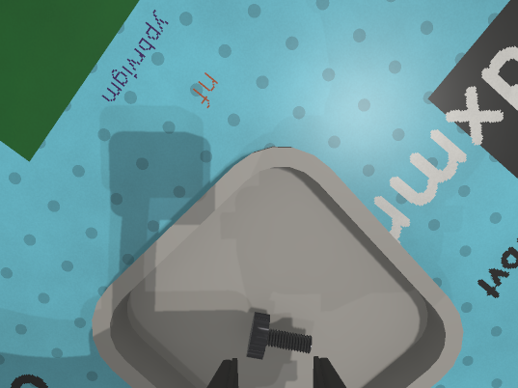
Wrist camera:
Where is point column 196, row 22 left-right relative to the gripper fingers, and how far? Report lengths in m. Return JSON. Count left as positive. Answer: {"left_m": 0.032}
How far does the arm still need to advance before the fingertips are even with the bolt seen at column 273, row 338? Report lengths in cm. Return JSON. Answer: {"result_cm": 2.9}
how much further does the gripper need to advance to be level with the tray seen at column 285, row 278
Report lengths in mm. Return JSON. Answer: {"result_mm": 41}
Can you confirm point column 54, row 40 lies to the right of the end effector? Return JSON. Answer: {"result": false}
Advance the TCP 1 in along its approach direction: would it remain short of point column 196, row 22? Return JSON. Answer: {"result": true}
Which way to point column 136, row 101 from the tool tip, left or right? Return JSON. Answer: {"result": "left"}
